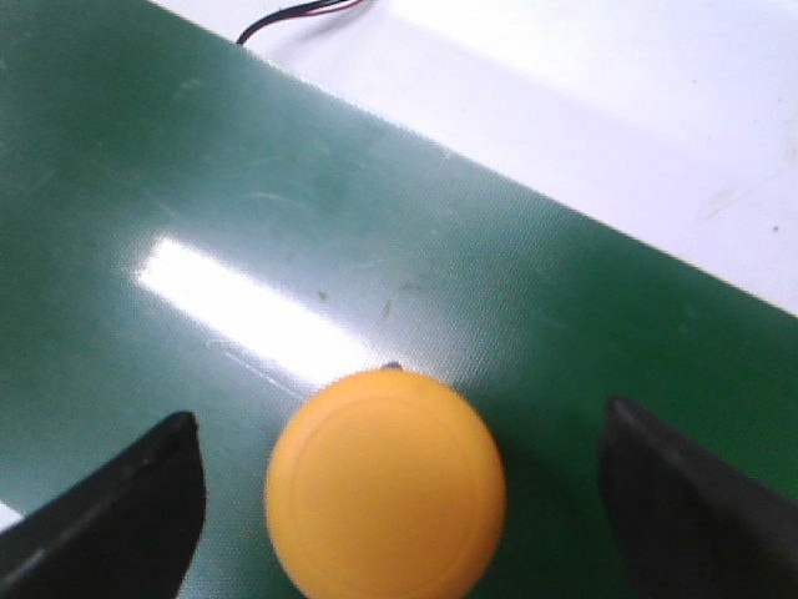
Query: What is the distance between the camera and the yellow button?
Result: It's 0.097 m away.
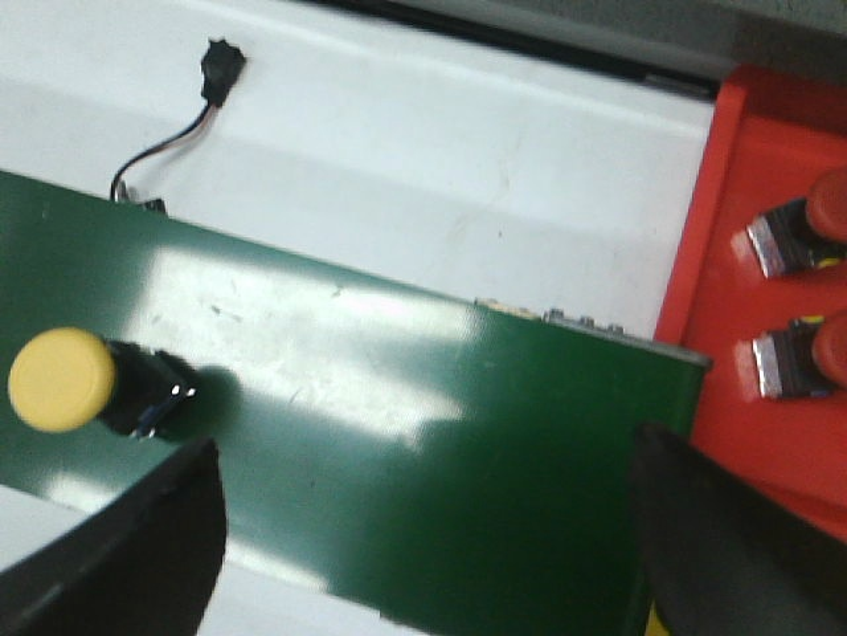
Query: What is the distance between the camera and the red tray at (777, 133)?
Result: It's 0.386 m away.
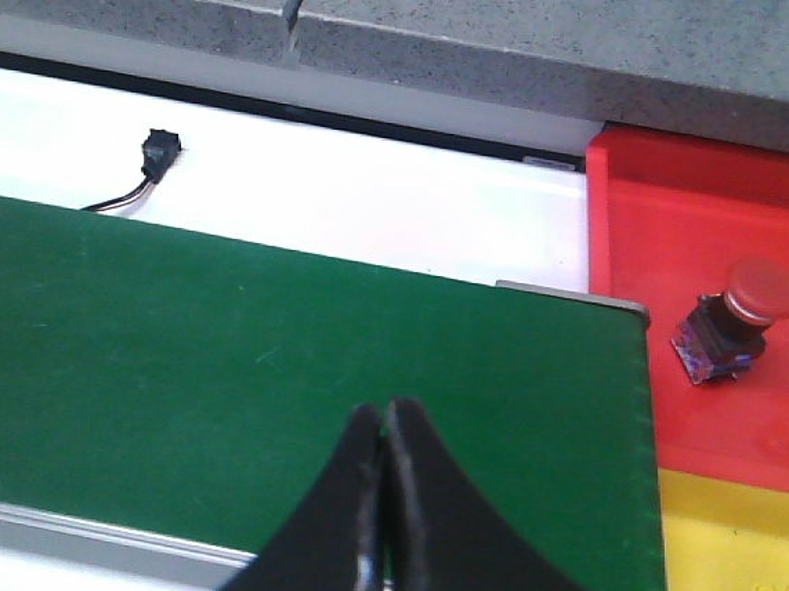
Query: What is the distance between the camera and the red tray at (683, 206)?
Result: It's 0.485 m away.
